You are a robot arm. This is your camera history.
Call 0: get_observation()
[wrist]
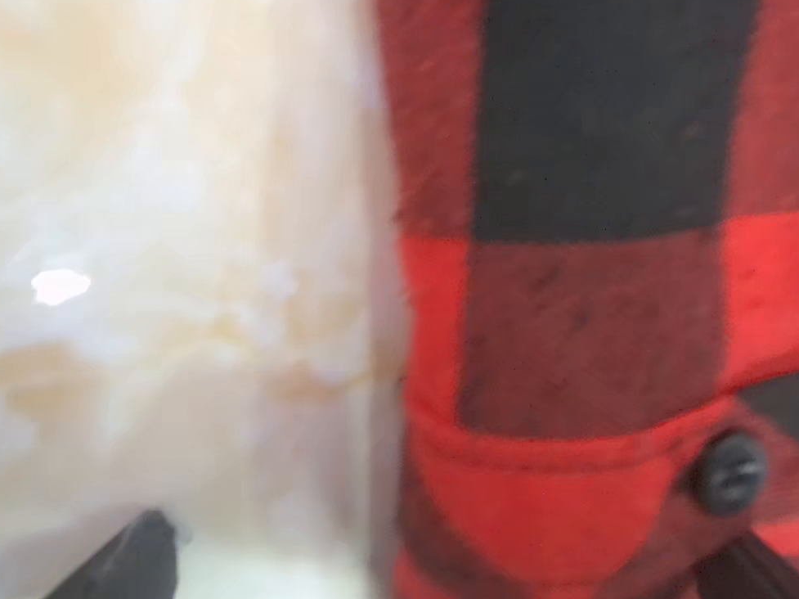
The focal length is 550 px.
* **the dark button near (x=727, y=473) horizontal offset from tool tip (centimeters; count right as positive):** 5
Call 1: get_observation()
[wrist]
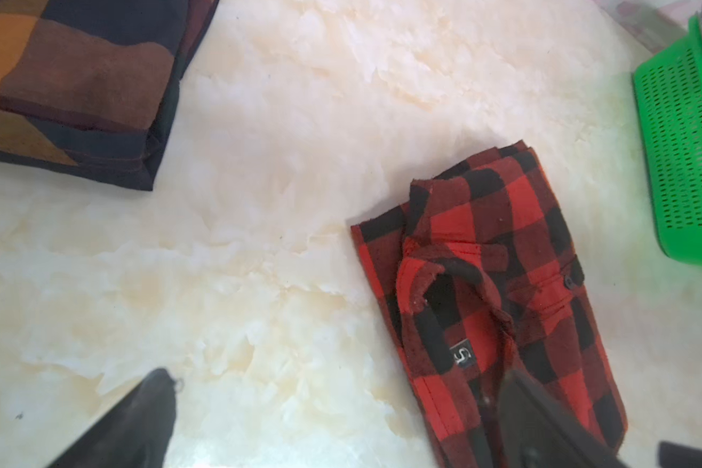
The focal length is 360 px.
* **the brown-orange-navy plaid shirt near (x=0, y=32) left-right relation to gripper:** left
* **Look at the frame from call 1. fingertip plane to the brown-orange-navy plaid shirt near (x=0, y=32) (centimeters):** 13
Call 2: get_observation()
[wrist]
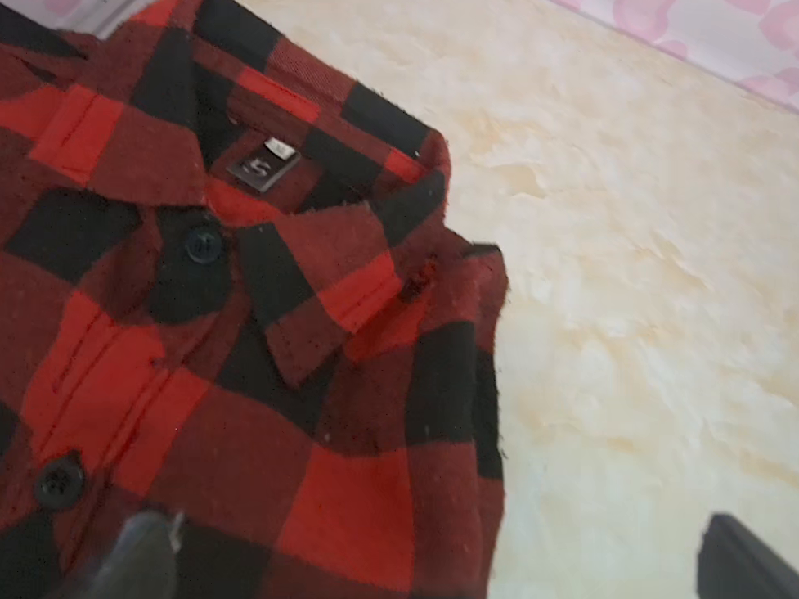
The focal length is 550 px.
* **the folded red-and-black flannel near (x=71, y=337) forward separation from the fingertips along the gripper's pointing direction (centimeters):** 9
